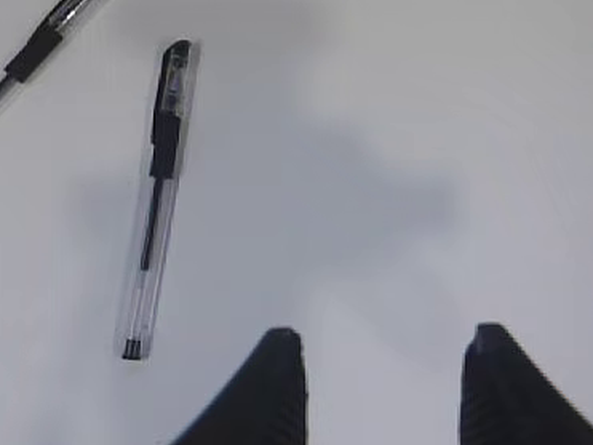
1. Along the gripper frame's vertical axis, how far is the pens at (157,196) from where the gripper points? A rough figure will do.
You'd move 8 centimeters down.
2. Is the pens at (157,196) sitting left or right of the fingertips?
Easy: left.
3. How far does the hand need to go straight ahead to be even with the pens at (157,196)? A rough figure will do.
Roughly 23 centimeters ahead of the tips.
